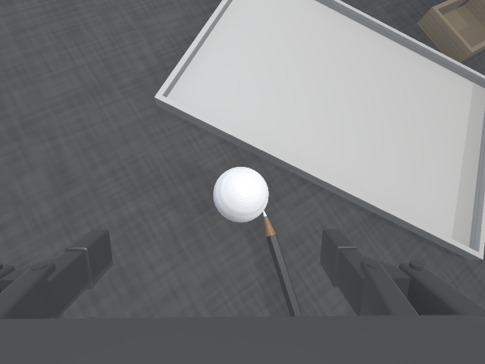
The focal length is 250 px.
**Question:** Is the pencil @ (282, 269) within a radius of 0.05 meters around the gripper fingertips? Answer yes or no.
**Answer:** No

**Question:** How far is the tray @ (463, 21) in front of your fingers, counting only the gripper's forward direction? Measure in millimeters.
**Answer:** 246 millimeters

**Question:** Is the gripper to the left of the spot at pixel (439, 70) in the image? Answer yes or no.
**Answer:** Yes

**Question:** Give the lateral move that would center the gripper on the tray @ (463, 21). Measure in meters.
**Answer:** Right: 0.300 meters

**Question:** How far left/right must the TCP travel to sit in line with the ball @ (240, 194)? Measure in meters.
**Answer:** Right: 0.012 meters

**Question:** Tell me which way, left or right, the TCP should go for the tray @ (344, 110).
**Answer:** Right

